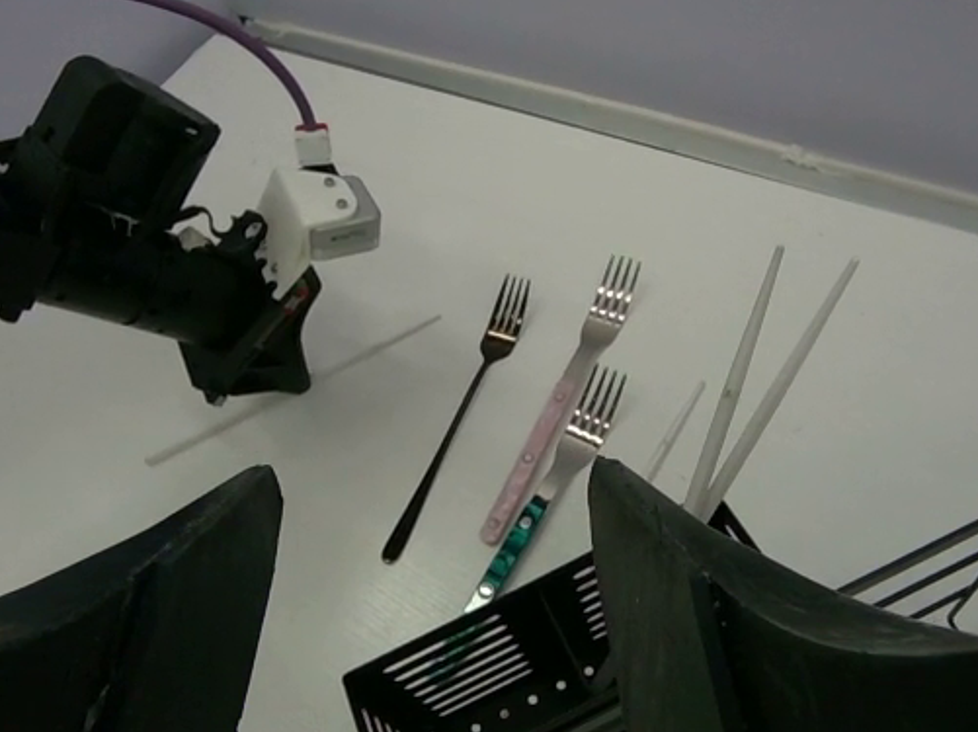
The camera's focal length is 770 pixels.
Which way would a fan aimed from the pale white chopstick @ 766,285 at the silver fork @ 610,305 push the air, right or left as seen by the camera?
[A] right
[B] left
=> B
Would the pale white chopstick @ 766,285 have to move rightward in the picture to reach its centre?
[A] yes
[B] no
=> B
